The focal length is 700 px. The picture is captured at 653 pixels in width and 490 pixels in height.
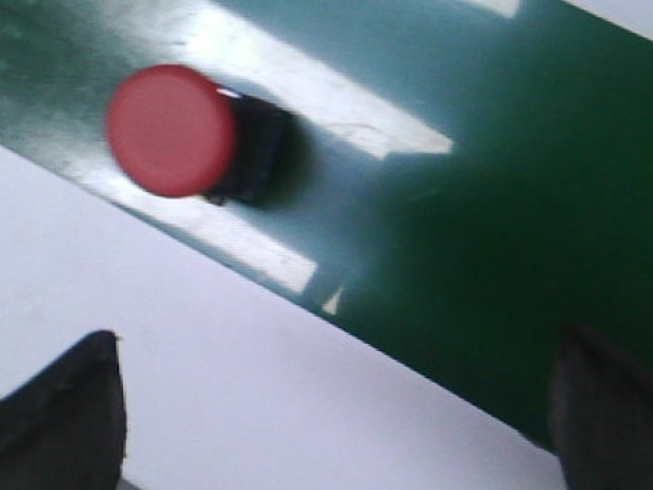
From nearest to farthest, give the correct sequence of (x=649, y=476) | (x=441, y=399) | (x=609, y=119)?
(x=649, y=476)
(x=609, y=119)
(x=441, y=399)

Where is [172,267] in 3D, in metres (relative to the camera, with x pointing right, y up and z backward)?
(-0.076, -0.011, -0.353)

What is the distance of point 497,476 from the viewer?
1.119 ft

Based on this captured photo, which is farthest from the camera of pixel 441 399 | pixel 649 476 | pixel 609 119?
pixel 441 399

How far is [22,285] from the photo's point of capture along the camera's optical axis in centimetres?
36.4

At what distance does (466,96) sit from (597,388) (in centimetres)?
17.2

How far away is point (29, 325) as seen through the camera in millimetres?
366

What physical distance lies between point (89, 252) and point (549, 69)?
236 millimetres

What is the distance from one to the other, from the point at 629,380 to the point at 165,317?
28.8cm

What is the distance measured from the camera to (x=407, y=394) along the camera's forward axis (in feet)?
1.126

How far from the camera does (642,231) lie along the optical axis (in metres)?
0.251

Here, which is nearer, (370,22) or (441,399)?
(370,22)

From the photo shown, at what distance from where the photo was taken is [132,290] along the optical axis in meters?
0.357

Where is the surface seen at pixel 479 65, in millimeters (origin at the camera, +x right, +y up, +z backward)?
(56, 65, -253)

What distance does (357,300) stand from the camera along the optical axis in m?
0.269

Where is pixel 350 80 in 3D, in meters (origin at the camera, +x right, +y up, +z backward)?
(0.009, 0.061, -0.260)

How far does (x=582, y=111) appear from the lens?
0.249 m

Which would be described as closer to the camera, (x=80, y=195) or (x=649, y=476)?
(x=649, y=476)

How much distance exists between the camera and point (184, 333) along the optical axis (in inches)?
13.98

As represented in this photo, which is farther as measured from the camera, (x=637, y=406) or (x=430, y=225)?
(x=430, y=225)

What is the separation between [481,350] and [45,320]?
223 millimetres

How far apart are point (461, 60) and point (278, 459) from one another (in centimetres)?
21.2

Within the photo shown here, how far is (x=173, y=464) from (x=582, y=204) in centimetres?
23.5
